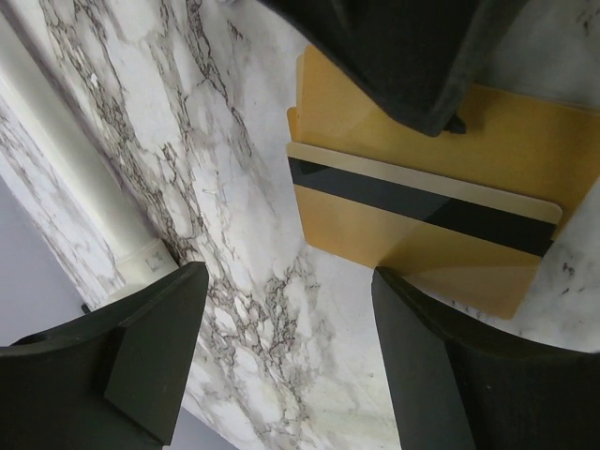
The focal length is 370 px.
**Question:** Could you estimate how far pixel (150, 364) is from the camera? Give it in meters. Just the number.
**Answer:** 0.097

**Question:** Can you tell me whether pixel (401, 27) or pixel (318, 77) is closer to the camera?
**Answer:** pixel (401, 27)

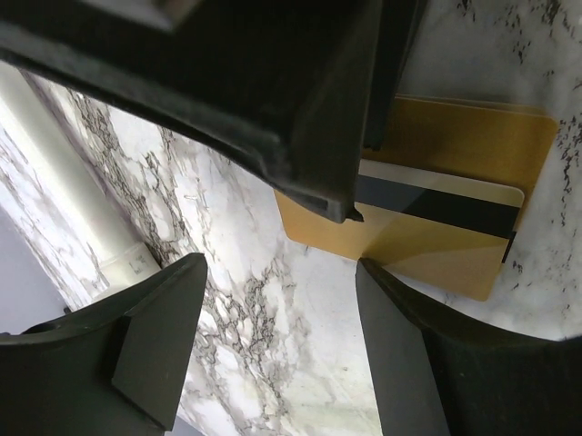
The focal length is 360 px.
**Question:** Could you estimate how far pixel (388, 246) is from the camera? Give it in meters. Just the number.
**Answer:** 0.135

**Question:** Can you tell me whether pixel (309, 213) or pixel (402, 170) is closer to the camera?
**Answer:** pixel (402, 170)

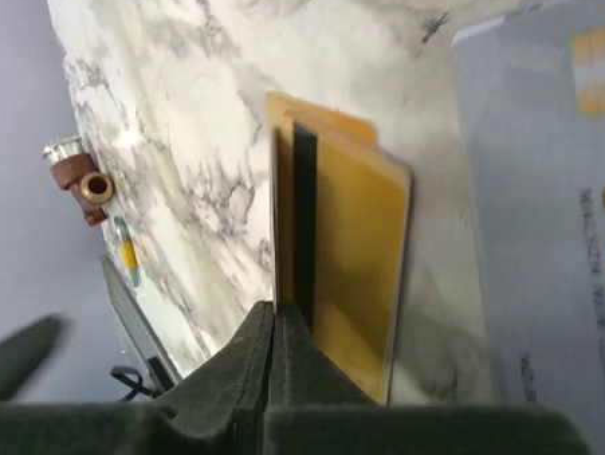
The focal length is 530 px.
**Question:** Could you estimate how far pixel (456, 28) is from the camera? Give it in meters. Just the number.
**Answer:** 0.096

**Question:** Can you tell me whether pixel (160, 3) or pixel (38, 257) is closer to the camera?
**Answer:** pixel (160, 3)

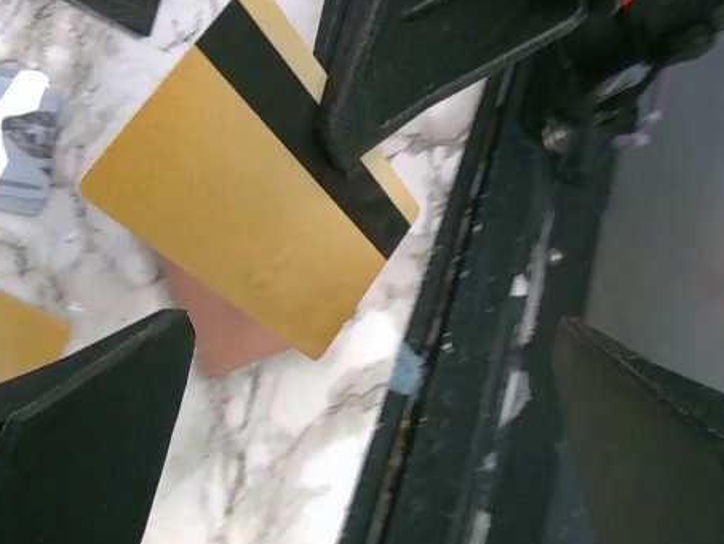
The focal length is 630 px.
**Question:** Could you estimate how far pixel (56, 85) is from the camera? Give it in meters. Just the number.
**Answer:** 0.301

**Question:** Can you tell me whether pixel (481, 509) or pixel (293, 48) is closer to the camera?
**Answer:** pixel (293, 48)

